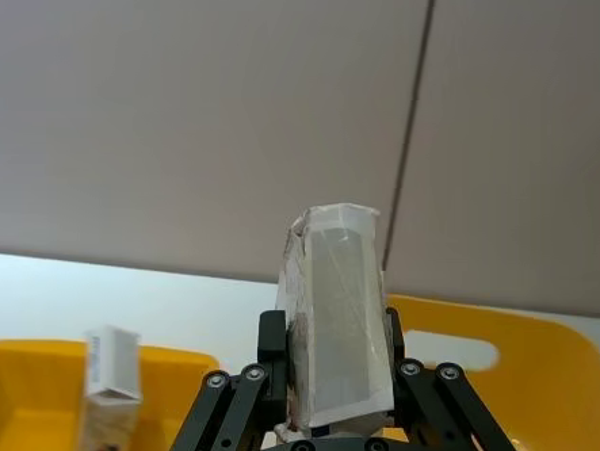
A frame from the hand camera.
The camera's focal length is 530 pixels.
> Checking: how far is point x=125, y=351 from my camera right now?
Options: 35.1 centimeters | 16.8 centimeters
35.1 centimeters
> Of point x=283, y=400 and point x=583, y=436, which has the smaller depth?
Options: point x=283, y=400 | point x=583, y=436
point x=283, y=400
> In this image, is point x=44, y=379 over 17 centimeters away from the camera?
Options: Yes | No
Yes
